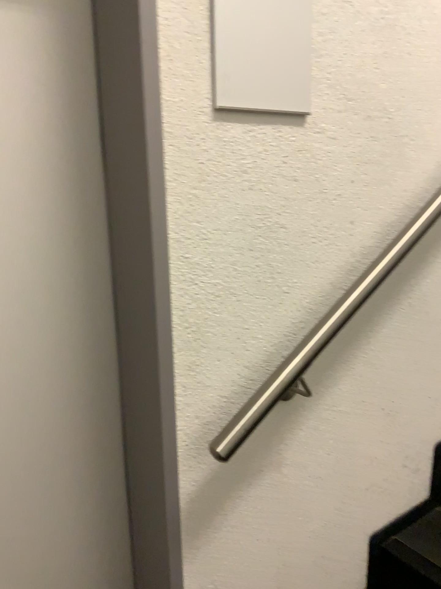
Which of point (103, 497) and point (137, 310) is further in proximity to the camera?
point (103, 497)

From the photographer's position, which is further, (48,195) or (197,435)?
(197,435)

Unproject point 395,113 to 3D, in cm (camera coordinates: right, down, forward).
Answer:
(38, -38, 105)

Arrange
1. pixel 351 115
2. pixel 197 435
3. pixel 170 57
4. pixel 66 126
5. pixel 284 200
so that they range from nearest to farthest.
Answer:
pixel 170 57 < pixel 66 126 < pixel 197 435 < pixel 284 200 < pixel 351 115

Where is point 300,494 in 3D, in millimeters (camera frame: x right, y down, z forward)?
(184, 466, 1109)

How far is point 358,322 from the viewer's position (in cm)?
113

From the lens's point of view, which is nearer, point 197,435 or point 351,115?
point 197,435

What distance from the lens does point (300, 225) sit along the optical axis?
963mm

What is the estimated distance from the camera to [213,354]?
0.88 m

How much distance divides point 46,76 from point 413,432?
1163 mm

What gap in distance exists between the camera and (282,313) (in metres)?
0.96

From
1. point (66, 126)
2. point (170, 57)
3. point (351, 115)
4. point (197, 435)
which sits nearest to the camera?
point (170, 57)

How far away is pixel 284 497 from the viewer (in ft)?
3.55

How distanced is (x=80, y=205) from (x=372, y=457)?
36.8 inches

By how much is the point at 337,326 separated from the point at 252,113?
452mm

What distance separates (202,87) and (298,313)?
0.46 m

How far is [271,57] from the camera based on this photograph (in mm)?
851

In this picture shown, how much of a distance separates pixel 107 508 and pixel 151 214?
60cm

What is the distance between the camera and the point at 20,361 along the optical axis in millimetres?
816

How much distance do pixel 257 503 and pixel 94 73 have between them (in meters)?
0.88

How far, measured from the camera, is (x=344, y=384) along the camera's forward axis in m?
1.12

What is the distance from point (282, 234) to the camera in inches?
36.9

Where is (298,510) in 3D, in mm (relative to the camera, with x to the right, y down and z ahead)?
(179, 503, 1111)
